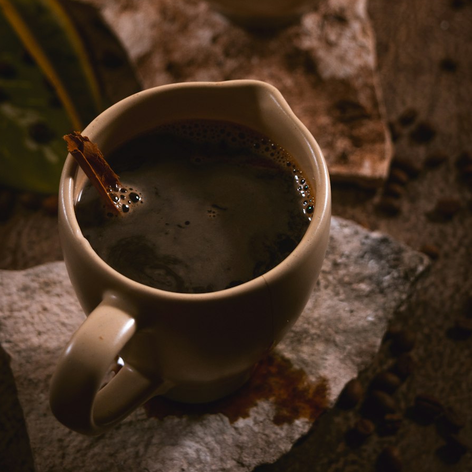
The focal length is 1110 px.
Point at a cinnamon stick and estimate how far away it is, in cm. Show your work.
Location: (101, 174)
Opposite edges: (69, 133), (130, 210)
Size in the image = sqrt((130 - 69)^2 + (210 - 133)^2) = 98 px
Real size ≈ 2.7 cm
Depth = focal length * real size / size in the image = 1110 * 2.7 / 98 = 30.6 cm
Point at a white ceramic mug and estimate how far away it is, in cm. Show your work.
Location: (173, 320)
Opposite edges: (100, 431), (263, 83)
Size in the image = sqrt((263 - 100)^2 + (431 - 83)^2) = 384 px
Real size ≈ 10.2 cm
Depth = focal length * real size / size in the image = 1110 * 10.2 / 384 = 29.5 cm
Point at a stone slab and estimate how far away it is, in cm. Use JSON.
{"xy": [211, 39], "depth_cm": 44.4}
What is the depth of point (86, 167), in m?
0.302
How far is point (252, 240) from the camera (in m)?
0.309
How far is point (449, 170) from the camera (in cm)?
42.5
